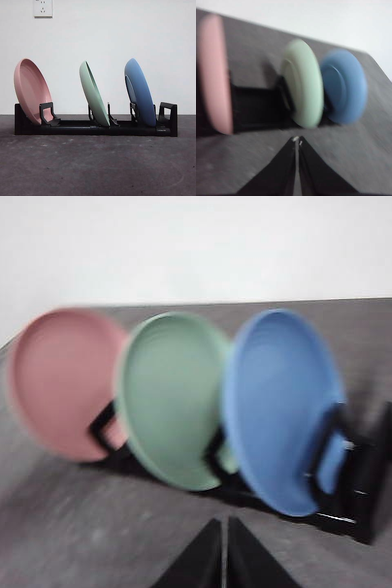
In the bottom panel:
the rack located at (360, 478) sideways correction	4.7 inches to the right.
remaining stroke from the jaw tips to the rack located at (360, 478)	9.3 inches.
